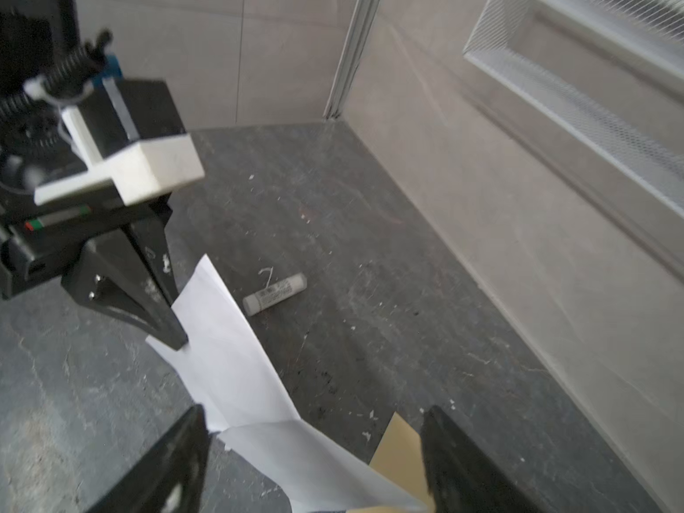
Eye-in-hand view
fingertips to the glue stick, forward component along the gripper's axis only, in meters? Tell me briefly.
0.302 m or so.

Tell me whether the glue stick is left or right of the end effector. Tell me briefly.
Left, I think.

